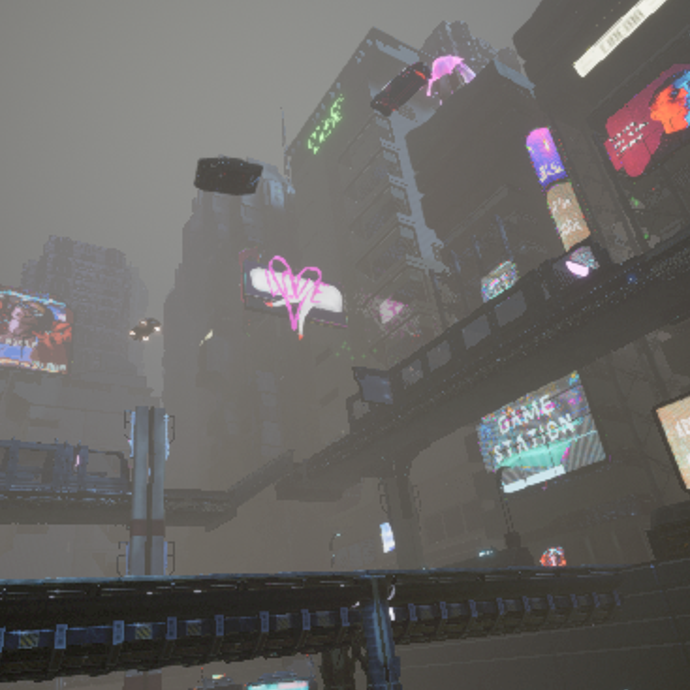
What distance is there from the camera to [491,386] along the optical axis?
36.3m

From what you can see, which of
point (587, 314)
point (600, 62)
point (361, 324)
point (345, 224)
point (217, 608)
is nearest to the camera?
point (217, 608)

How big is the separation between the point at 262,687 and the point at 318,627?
8.19 m

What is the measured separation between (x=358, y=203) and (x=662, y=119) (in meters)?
43.8

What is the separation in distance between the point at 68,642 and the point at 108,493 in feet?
88.5

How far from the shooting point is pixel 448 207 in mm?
55703

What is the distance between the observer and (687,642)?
77.2 feet

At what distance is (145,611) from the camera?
1510cm

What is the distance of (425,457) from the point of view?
59417mm

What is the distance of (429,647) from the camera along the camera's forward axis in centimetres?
3414

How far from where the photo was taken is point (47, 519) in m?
39.9

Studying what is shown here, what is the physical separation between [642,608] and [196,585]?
1828cm

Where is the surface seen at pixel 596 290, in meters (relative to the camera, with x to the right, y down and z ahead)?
(11.85, -2.60, 29.35)

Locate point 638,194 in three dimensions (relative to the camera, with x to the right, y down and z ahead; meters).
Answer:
(19.47, -10.08, 41.52)

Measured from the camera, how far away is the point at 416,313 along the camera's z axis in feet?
212

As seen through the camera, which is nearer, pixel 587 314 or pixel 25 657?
pixel 25 657

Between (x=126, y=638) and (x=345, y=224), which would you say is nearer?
(x=126, y=638)

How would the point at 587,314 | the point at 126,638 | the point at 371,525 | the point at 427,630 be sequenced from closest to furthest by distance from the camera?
1. the point at 126,638
2. the point at 427,630
3. the point at 587,314
4. the point at 371,525

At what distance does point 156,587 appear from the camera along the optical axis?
1538 cm

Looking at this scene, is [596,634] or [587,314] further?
[587,314]

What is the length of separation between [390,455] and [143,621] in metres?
32.1

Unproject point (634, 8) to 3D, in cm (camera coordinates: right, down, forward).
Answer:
(1949, -2285, 4202)

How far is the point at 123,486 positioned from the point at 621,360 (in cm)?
3617
